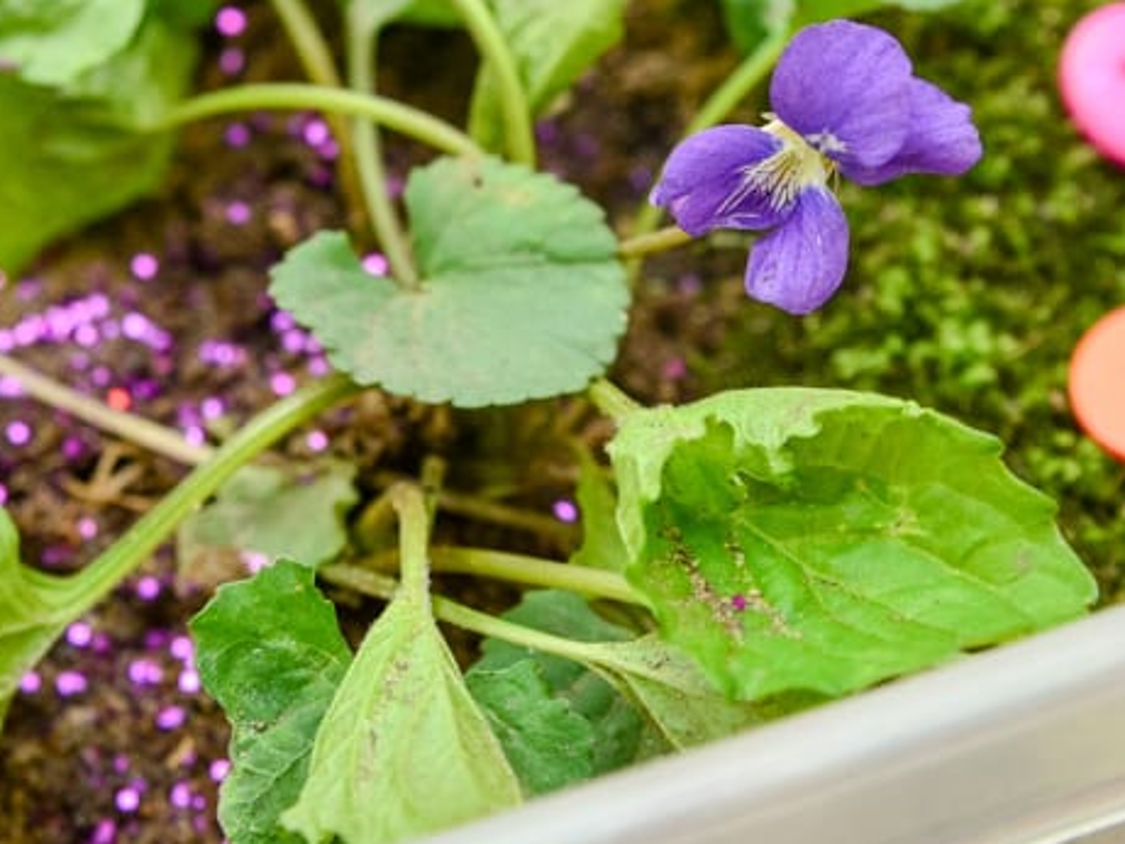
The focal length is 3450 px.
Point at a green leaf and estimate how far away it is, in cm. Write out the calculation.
Pixel: (833, 540)
Edge pixels: (618, 511), (1092, 579)
Size in pixels = sqrt((1092 - 618)**2 + (579 - 511)**2) = 479 px
Physical size ~ 3.2 cm
Depth = focal length * physical size / size in pixels = 3450 * 3.2 / 479 = 23.0 cm
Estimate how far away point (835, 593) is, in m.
0.23
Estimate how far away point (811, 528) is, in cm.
23.7
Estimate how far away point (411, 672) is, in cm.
23.6
